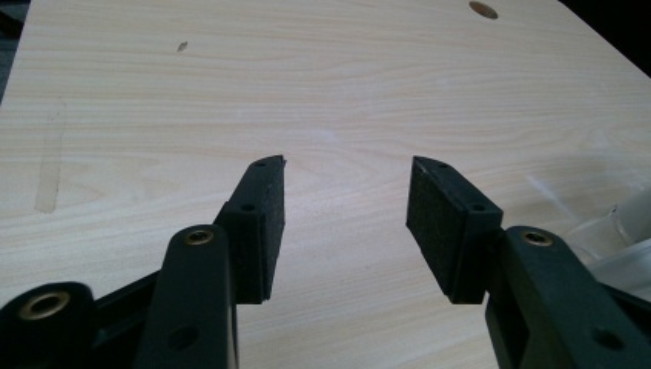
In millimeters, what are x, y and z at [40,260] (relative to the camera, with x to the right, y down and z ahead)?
(-143, 39, 166)

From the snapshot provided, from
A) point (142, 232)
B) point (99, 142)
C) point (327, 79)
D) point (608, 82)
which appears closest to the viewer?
point (142, 232)

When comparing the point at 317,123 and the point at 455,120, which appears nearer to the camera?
the point at 317,123

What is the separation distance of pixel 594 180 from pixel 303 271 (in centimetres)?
31.7

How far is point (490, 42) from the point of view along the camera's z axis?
446 millimetres

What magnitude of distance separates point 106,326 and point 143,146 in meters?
0.179

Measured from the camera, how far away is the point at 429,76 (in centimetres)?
35.7

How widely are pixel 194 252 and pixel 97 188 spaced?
0.539 ft

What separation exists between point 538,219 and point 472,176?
64 millimetres

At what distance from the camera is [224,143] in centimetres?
23.5

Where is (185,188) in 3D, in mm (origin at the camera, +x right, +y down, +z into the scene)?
(-87, 3, 208)

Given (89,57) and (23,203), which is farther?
(89,57)

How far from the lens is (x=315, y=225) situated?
0.711ft

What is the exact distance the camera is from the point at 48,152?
0.648 ft

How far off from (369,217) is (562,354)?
18.3cm

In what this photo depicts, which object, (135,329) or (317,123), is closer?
(135,329)

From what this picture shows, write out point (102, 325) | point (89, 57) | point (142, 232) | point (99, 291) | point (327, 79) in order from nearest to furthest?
1. point (102, 325)
2. point (99, 291)
3. point (142, 232)
4. point (89, 57)
5. point (327, 79)

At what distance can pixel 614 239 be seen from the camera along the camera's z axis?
19.0 cm

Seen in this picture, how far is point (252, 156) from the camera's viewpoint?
0.771 feet

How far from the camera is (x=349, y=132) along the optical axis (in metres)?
0.274

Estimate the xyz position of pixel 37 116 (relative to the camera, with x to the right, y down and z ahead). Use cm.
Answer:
(-18.2, -4.3, 20.9)

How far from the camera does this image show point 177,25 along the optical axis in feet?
0.961
